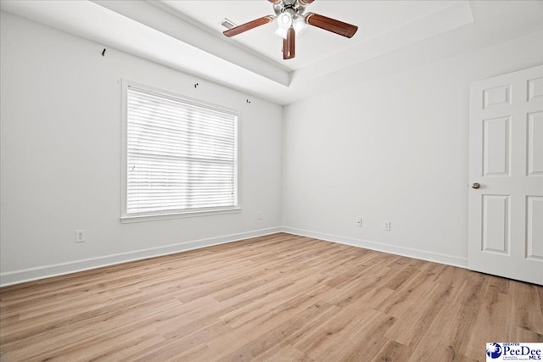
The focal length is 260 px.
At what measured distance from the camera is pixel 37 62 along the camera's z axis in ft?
8.47

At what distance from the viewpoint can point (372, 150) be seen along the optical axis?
3918 mm

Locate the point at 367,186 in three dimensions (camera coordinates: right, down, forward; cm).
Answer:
(149, 9, 396)

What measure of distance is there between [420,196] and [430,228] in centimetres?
43

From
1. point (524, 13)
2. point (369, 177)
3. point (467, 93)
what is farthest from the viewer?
point (369, 177)

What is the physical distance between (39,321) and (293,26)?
317cm

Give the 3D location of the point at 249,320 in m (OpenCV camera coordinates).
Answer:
(-0.16, 1.01, 1.85)

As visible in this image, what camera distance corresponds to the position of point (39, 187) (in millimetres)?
2578

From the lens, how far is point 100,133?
296 cm

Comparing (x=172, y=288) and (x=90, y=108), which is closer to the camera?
(x=172, y=288)

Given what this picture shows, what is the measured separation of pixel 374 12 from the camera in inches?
109

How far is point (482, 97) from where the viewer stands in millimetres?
2875

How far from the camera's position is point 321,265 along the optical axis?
309 cm

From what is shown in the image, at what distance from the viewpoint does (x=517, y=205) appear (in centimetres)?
265

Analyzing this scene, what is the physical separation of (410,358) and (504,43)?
11.1ft

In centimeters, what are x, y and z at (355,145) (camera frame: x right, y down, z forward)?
(135, -57, 411)

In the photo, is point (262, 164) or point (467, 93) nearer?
point (467, 93)

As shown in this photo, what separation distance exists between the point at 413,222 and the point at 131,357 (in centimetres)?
342

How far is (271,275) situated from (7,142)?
2883 millimetres

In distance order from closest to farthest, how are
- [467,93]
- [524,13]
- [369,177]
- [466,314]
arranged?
[466,314], [524,13], [467,93], [369,177]

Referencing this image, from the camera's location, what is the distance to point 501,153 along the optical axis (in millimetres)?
2750

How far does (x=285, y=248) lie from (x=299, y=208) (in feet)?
3.96

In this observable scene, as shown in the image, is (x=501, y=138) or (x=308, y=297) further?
(x=501, y=138)
